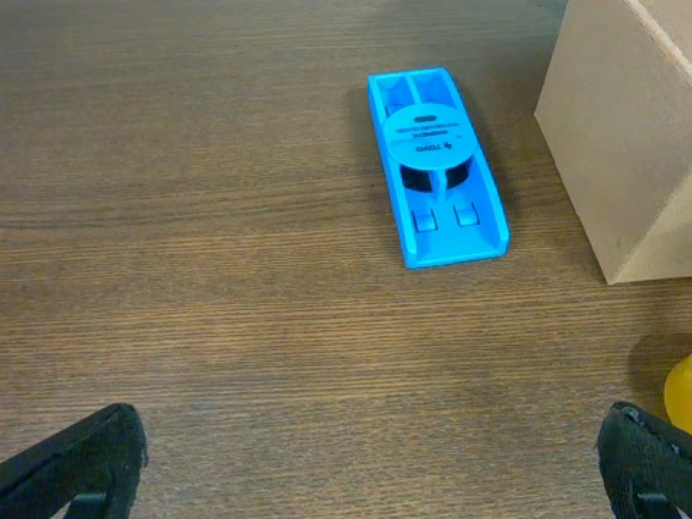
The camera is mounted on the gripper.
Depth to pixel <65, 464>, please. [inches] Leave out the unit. 3.0
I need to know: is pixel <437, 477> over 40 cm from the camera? no
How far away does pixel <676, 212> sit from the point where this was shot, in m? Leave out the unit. 0.180
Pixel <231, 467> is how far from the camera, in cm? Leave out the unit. 19.5
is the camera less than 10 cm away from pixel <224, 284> no
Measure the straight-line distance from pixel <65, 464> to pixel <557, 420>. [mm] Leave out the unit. 181
